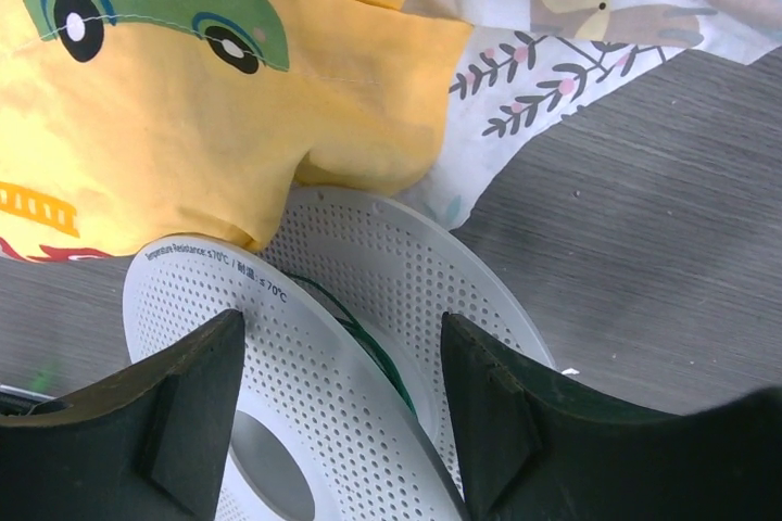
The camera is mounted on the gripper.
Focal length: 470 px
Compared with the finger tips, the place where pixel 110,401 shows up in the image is lower.
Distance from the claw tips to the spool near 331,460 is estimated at 43 mm.
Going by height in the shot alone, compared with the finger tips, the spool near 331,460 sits lower.
